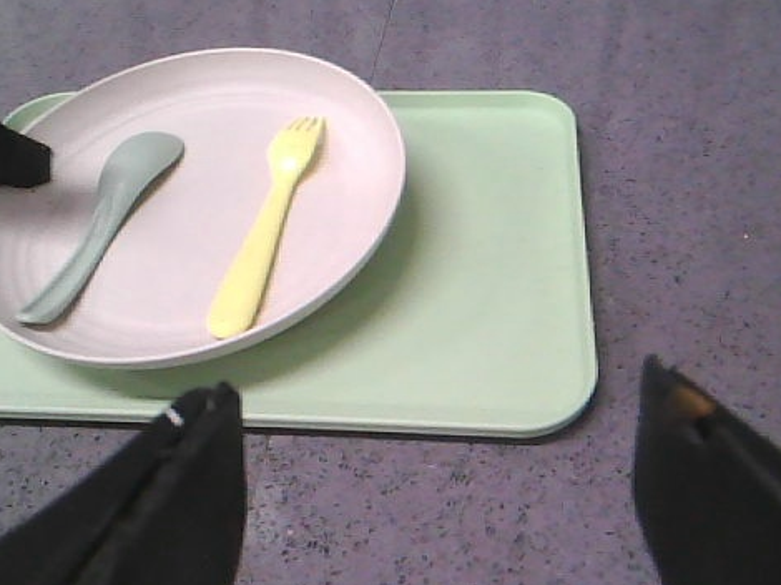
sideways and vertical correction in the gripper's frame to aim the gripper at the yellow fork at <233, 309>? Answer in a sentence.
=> In the gripper's frame, pointing the fingers straight at the yellow fork at <233, 309> calls for a shift of 9.7 cm left and 11.5 cm down.
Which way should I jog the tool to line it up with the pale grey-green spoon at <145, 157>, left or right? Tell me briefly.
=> From what I can see, left.
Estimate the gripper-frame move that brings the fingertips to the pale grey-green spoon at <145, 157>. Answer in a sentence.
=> Go 17.1 cm left, 7.0 cm down and 37.9 cm forward.
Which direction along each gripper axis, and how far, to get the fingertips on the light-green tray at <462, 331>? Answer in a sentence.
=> The TCP reaches the light-green tray at <462, 331> after a tool-frame translation of 1.6 cm right, 11.8 cm down and 25.0 cm forward.
